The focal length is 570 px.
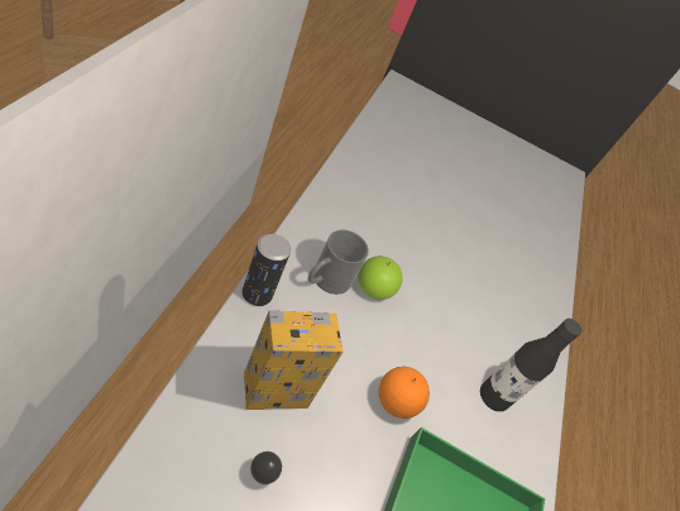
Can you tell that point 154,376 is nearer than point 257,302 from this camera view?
No

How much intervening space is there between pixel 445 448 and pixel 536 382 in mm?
183

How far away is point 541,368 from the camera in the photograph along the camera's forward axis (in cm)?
88.6

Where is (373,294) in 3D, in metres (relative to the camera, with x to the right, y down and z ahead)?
(0.060, 0.069, 1.025)

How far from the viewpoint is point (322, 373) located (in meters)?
0.797

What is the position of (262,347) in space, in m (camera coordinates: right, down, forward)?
(-0.106, 0.125, 0.781)

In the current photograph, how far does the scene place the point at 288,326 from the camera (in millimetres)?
754

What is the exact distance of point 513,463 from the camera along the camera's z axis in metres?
0.935

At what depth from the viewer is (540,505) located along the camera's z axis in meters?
0.860

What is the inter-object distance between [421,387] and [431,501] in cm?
16.5

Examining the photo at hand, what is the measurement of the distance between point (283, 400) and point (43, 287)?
1.553 ft

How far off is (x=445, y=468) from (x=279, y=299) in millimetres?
387

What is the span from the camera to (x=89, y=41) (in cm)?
177.2

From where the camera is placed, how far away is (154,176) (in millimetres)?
1202

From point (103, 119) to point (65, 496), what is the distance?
975 millimetres

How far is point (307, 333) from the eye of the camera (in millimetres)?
757

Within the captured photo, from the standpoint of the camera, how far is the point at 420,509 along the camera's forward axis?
2.733ft

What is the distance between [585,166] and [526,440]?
0.927 meters

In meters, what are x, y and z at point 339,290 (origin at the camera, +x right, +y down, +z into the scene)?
(-0.001, 0.063, 1.034)
